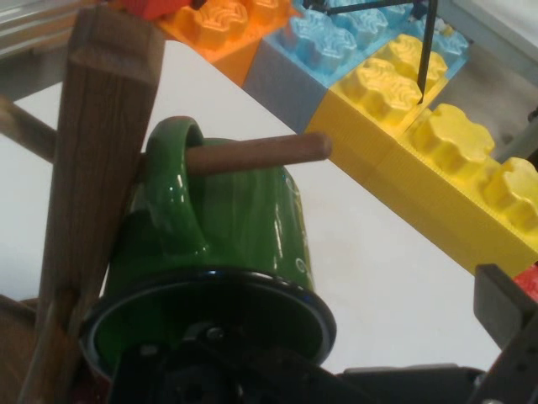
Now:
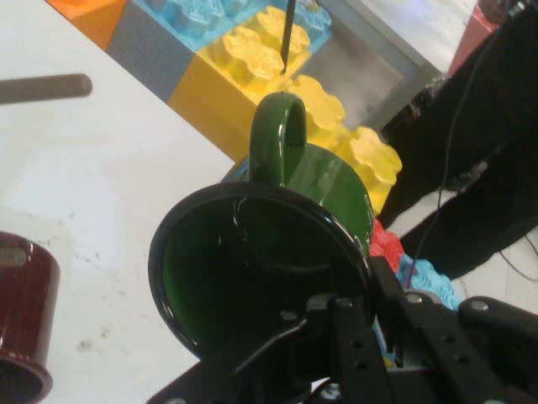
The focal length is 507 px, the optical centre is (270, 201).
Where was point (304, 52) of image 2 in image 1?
[441, 79]
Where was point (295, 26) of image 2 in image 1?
[431, 52]
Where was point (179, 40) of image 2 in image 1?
[312, 77]
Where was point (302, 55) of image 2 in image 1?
[438, 82]
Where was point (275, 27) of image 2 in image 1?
[409, 55]
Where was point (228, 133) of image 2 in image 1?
[361, 169]
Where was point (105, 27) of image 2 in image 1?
[240, 69]
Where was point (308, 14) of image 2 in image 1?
[442, 39]
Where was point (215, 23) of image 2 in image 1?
[347, 56]
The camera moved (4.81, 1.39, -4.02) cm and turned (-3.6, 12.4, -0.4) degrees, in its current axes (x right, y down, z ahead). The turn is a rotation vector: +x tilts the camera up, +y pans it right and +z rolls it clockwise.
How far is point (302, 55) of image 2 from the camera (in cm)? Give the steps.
In image 1: (438, 82)
Lens distortion: small
Corrected for the turn = (438, 82) rotated by (3.6, -12.4, 0.4) degrees = (325, 55)
Parallax in x = 325 - 302 = 23 px
Pixels from centre = 325 - 270 = 55 px
Depth = (focal length × move right - pixels from centre × move ahead) / parallax = (507 × 4.81 - 55 × (-4.02)) / 23 = (2438.67 - (-221.1)) / 23 = 2659.77 / 23 = 115.6 cm
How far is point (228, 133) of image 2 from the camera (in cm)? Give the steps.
In image 1: (361, 169)
Lens distortion: small
Corrected for the turn = (361, 169) rotated by (3.6, -12.4, 0.4) degrees = (251, 138)
Parallax in x = 251 - 228 = 23 px
Pixels from centre = 251 - 270 = -19 px
Depth = (focal length × move right - pixels from centre × move ahead) / parallax = (507 × 4.81 - (-19) × (-4.02)) / 23 = (2438.67 - 76.38) / 23 = 2362.29 / 23 = 102.7 cm
